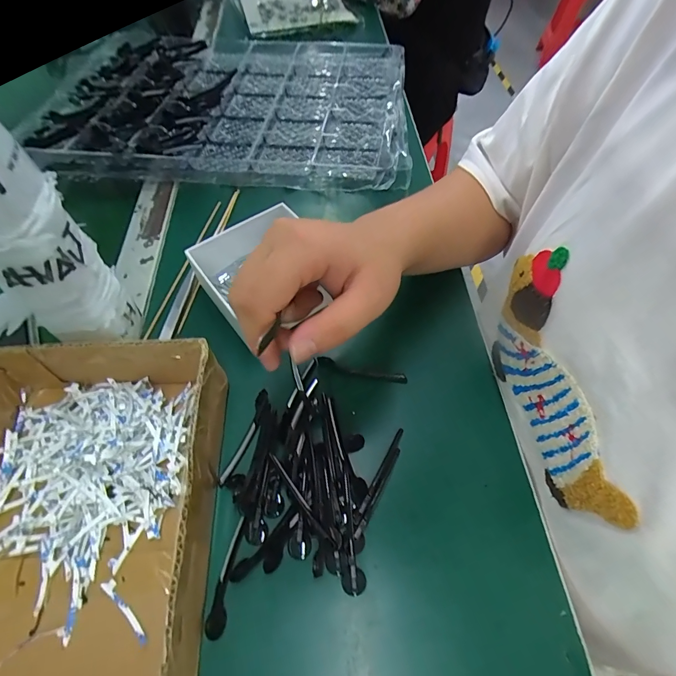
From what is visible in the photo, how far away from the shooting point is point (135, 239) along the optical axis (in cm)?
40.0

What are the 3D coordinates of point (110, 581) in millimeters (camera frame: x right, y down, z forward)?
(-138, 148, 230)

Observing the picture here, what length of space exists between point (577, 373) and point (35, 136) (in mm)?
602

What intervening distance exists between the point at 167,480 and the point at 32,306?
5.88 inches

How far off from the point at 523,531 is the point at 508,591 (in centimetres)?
5.0

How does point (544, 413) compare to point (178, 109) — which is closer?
point (544, 413)

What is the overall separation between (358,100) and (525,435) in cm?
45.2

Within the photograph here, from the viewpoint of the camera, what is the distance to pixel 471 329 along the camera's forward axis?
0.36 m

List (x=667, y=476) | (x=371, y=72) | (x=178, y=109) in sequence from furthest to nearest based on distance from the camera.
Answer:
(x=371, y=72) → (x=178, y=109) → (x=667, y=476)

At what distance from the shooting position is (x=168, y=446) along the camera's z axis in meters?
0.26

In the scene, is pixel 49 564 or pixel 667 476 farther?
pixel 49 564

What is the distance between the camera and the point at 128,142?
1.393 feet

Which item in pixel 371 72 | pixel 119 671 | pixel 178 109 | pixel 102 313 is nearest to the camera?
pixel 119 671

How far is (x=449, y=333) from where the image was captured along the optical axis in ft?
1.19

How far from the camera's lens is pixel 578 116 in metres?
0.23

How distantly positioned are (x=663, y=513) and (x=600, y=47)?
24.4 cm

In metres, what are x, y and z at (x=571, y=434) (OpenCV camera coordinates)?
(0.140, 0.058, 0.226)

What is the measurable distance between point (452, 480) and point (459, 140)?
204.8cm

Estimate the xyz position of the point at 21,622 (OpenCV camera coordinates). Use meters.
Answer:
(-0.181, 0.163, 0.216)

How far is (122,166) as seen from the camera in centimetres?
42.9

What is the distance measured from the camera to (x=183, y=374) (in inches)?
11.56

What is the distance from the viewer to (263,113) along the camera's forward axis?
1.563ft

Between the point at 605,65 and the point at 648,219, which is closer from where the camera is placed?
the point at 648,219
